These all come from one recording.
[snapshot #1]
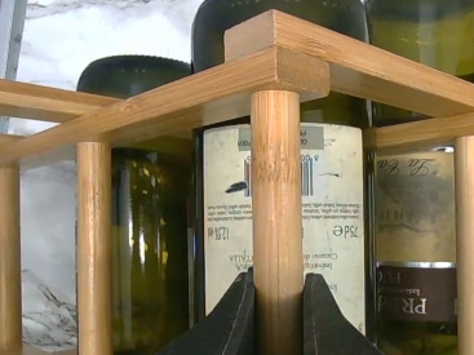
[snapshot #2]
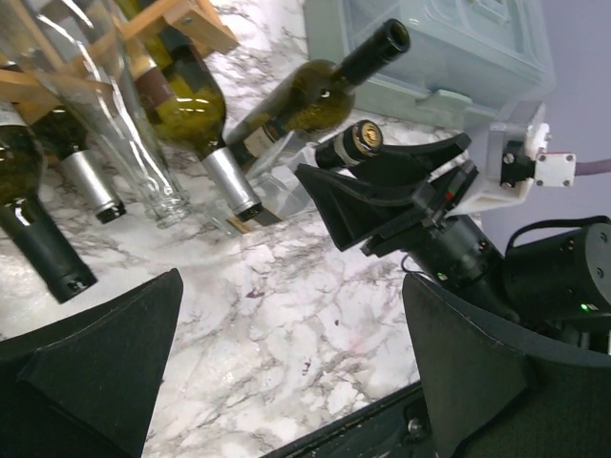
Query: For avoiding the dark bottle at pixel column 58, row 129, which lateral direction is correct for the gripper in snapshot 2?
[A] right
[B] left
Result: A
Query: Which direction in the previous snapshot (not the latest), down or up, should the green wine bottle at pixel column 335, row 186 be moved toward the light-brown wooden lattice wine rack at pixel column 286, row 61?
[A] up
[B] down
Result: A
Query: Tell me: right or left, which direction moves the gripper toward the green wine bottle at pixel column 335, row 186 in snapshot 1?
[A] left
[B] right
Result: B
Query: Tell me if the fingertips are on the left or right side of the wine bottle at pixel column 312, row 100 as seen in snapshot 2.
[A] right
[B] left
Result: B
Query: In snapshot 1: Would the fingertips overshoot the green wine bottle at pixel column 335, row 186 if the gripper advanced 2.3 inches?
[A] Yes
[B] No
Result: A
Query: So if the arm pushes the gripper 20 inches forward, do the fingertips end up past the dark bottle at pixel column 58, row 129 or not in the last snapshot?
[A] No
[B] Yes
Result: B
